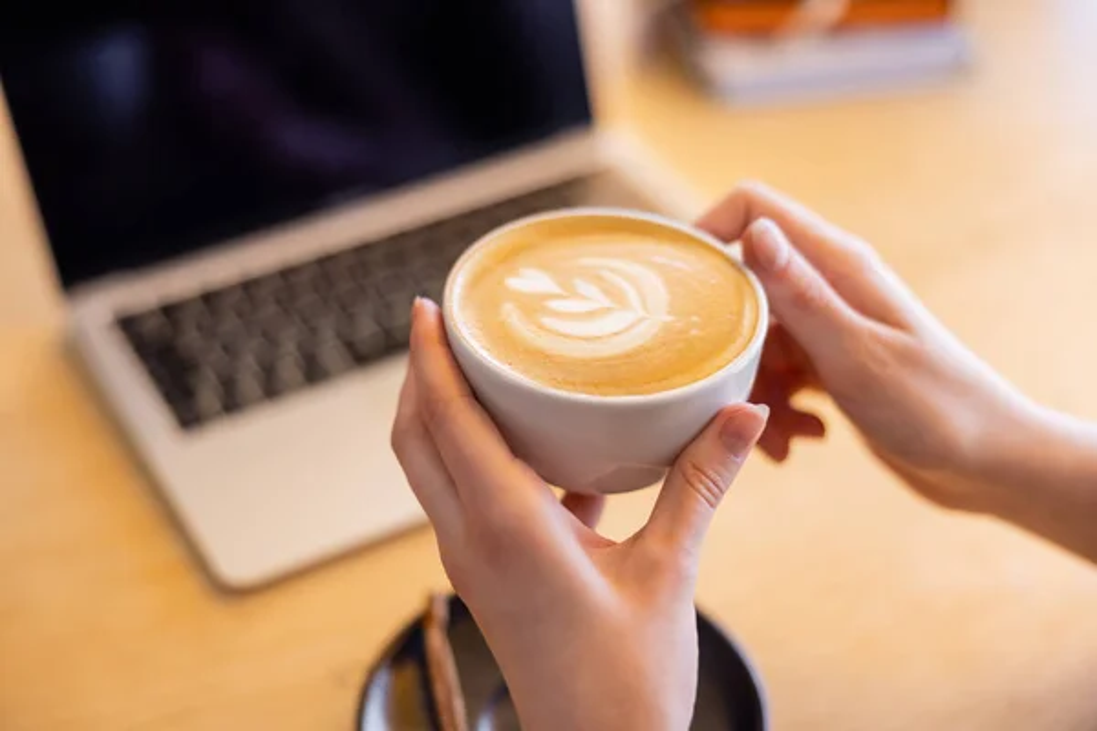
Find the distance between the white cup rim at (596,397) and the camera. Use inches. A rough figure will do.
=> 23 inches
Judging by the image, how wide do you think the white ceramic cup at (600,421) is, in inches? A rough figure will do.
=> 4 inches
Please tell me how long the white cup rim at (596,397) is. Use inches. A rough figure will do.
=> 4 inches
